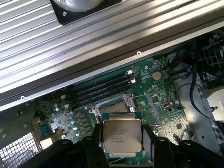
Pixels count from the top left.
distance from camera to the socket at <115, 107>? [centimetres]
Answer: It's about 29.6 cm away.
distance from camera to the spot at pixel <168, 104>? [centimetres]
Answer: It's about 29.0 cm away.
distance from camera to the cpu at <121, 136>? [centimetres]
Answer: It's about 13.5 cm away.
